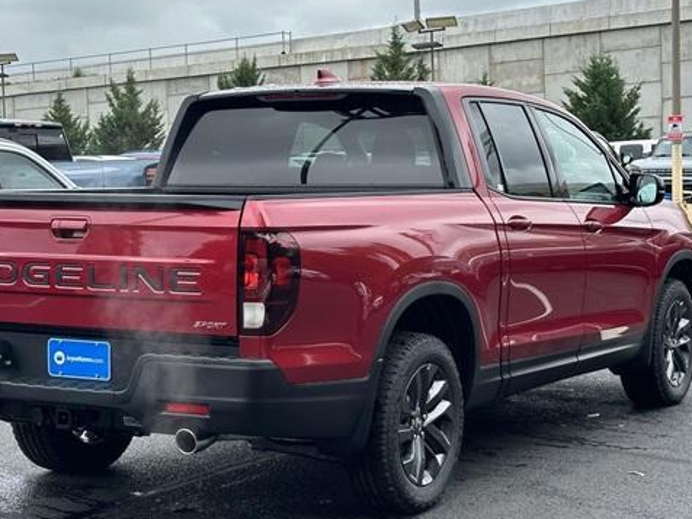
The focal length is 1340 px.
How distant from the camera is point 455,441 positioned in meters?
5.94

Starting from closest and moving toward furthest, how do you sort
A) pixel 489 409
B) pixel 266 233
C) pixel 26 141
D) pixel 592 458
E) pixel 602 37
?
pixel 266 233, pixel 592 458, pixel 489 409, pixel 26 141, pixel 602 37

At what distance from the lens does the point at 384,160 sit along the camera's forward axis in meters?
6.35

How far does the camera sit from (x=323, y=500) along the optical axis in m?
5.96

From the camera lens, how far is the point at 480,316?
6076 millimetres

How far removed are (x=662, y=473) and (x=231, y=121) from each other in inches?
107

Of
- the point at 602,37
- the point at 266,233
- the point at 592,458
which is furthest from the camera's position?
the point at 602,37

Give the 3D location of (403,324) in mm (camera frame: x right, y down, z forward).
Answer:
(249, 284, 5834)

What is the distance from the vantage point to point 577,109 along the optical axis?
133 feet

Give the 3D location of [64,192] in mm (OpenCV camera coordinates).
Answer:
(-1149, -273, 5455)

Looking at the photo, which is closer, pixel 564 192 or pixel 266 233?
pixel 266 233

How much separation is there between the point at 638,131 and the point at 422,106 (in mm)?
35627

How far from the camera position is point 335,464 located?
22.0ft

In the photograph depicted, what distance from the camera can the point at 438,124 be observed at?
627 cm

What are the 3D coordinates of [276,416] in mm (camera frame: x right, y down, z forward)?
(-255, 580, 4958)

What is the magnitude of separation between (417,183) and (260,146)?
2.75 feet

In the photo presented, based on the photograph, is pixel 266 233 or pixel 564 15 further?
pixel 564 15

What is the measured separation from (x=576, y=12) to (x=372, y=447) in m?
42.4

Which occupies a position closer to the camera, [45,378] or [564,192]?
[45,378]

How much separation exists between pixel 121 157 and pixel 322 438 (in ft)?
59.5

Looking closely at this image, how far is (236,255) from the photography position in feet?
15.9

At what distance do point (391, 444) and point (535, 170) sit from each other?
82.2 inches

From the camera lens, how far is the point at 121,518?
222 inches
